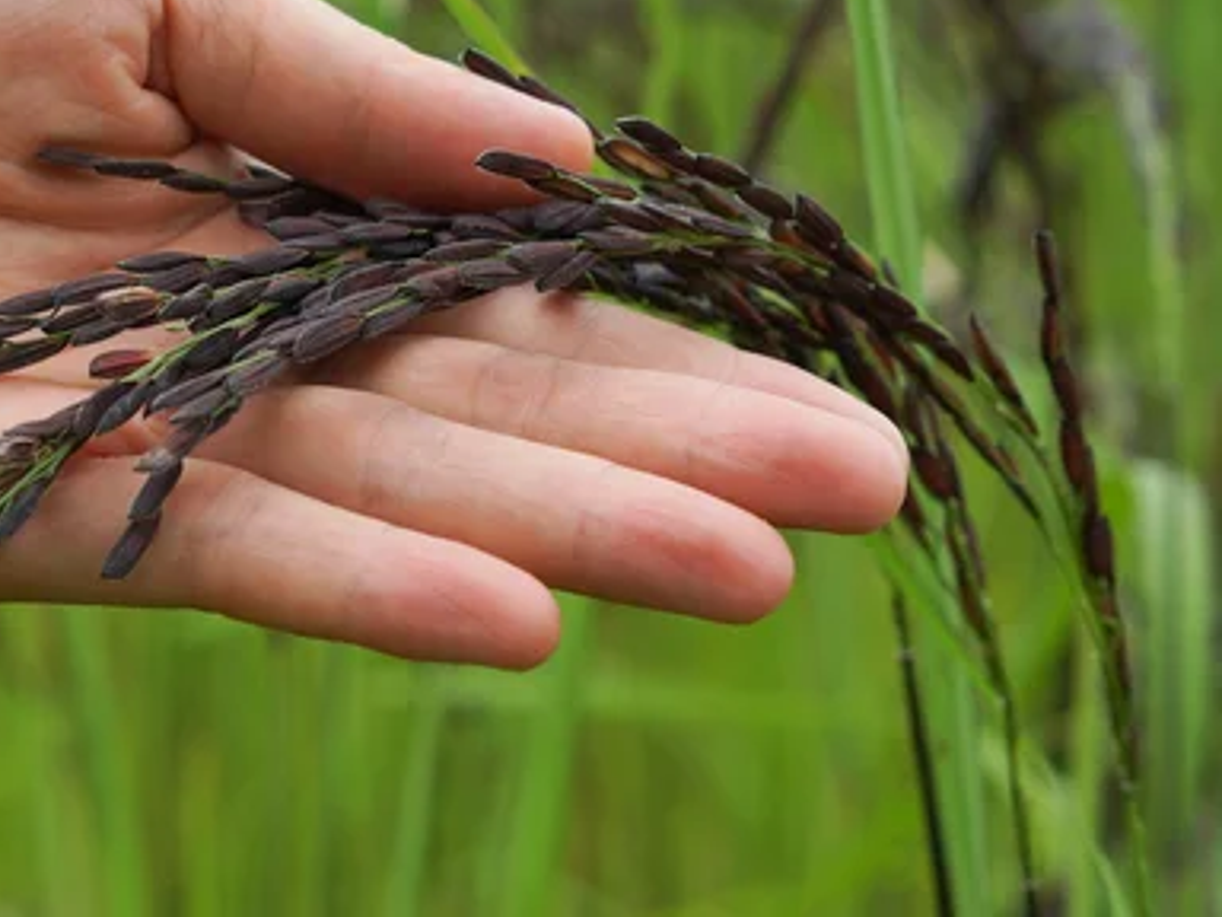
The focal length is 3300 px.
**What does the rice seed at 1000,374 measure lengthwise?**
0.5 in.

